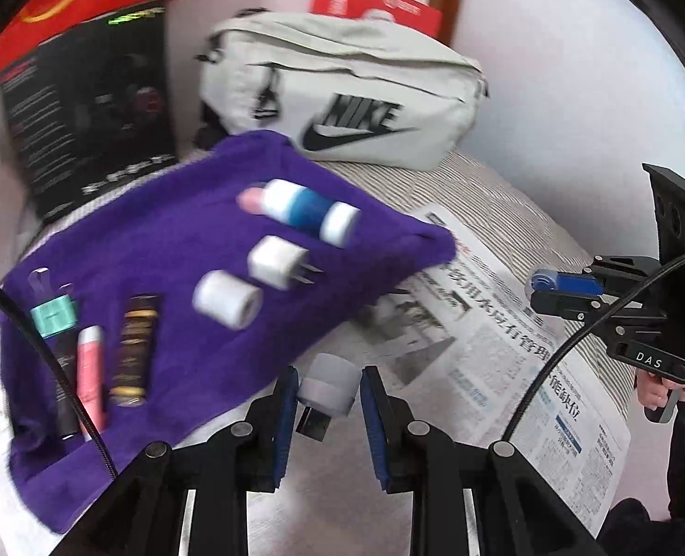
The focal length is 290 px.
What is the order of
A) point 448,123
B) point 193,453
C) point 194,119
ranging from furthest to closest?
point 194,119 > point 448,123 > point 193,453

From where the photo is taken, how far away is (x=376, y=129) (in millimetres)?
307

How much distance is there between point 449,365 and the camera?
7.25 inches

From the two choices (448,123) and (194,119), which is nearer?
(448,123)

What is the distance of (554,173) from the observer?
45.9 cm

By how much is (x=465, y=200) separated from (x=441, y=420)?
0.934 ft

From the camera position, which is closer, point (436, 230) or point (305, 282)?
point (305, 282)

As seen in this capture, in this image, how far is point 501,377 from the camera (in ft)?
0.588

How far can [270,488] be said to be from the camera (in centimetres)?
6.0

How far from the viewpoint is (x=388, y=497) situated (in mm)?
121

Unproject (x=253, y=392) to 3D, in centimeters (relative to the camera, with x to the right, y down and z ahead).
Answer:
(-5.1, 6.6, 15.1)

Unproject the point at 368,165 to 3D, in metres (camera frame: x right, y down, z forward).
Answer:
(0.036, -0.149, 0.357)

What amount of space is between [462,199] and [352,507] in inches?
13.93

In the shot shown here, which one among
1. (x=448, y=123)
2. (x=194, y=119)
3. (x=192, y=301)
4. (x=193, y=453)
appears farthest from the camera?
(x=194, y=119)

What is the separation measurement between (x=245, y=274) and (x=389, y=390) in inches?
5.10

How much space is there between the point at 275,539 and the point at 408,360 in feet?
0.460

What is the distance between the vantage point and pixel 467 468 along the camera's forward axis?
0.061 meters

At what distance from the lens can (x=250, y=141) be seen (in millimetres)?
276

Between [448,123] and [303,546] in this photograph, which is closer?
[303,546]

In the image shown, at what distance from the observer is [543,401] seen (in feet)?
0.554

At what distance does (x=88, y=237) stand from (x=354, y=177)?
11.61 inches

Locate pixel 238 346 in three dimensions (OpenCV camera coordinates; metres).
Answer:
(-0.052, 0.034, 0.132)

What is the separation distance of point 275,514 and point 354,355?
11.1cm
